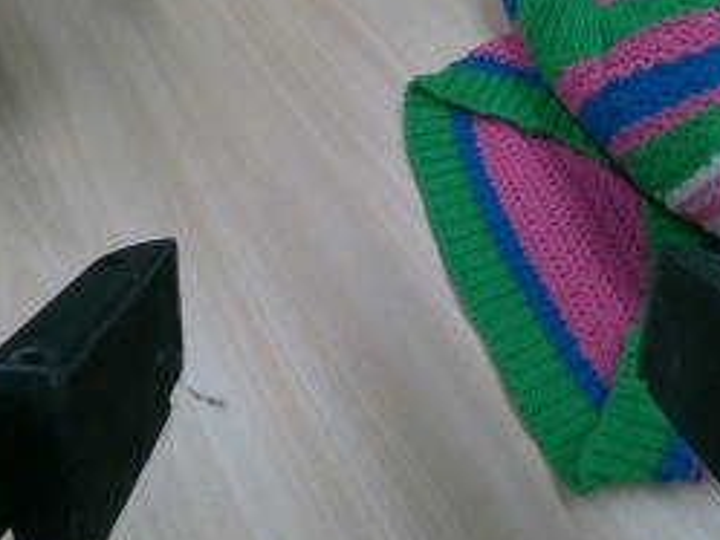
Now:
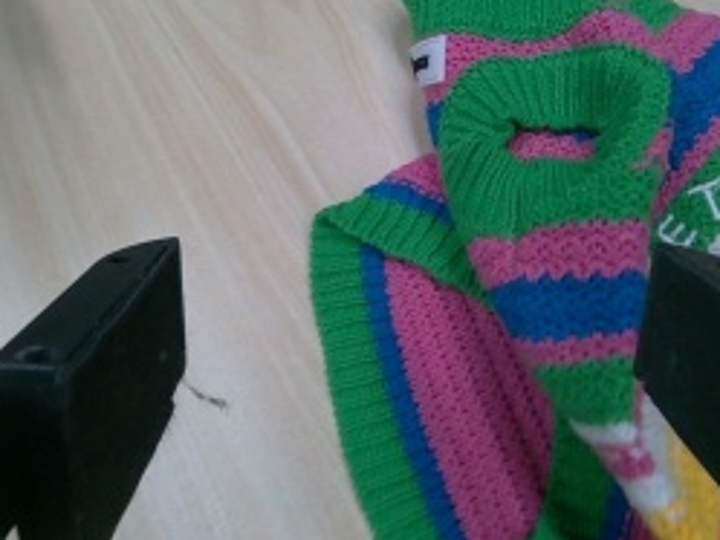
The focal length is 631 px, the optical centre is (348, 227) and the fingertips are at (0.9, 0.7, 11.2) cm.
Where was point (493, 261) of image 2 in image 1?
[582, 79]
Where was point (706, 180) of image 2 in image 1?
out of view
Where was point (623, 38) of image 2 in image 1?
out of view
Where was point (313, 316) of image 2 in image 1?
[410, 171]
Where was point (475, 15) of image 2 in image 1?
out of view
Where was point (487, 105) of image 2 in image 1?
out of view
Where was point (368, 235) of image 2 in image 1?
[457, 97]
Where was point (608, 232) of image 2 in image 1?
[692, 20]
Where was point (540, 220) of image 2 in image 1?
[626, 31]
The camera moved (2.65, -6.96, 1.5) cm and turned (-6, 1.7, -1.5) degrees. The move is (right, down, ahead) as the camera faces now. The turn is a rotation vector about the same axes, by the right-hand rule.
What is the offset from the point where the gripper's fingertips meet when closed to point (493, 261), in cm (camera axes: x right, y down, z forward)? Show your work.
In image 1: (582, 79)
Lens distortion: small
With the camera's turn undone = (582, 79) rotated by (6, -1.7, 1.5) degrees = (572, 15)
Shift in y = 15 - 261 = -246 px
Pixels from centre = 15 - 227 = -212 px
Depth = (focal length · move down - pixels from centre · move ahead) / shift = (631 · (-6.96) - (-212) · 1.5) / (-246) = (-4391.76 - (-318)) / (-246) = -4073.76 / (-246) = 16.6 cm
Right of the camera = (x - centre x) · depth / focal length = (493 - 348) · 16.6 / 631 = 3.8 cm
Down from the camera = (y - centre y) · depth / focal length = (261 - 227) · 16.6 / 631 = 0.9 cm
From the fingertips = (right, down, depth) - fingertips = (3.8, 0.9, 16.6) - (0.9, 0.7, 11.2) = (2.9, 0.2, 5.4) cm
Between the fingers? no
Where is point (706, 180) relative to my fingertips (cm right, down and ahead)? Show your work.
In image 1: out of view, so can't triangulate
Depth ≈ 17.5 cm
Right of the camera = (x - centre x) · depth / focal length = (706 - 348) · 17.5 / 631 = 9.9 cm
Down from the camera = (y - centre y) · depth / focal length = (180 - 227) · 17.5 / 631 = -1.3 cm
From the fingertips = (right, down, depth) - fingertips = (9.9, -1.3, 17.5) - (0.9, 0.7, 11.2) = (9.0, -2.0, 6.3) cm
Between the fingers? no
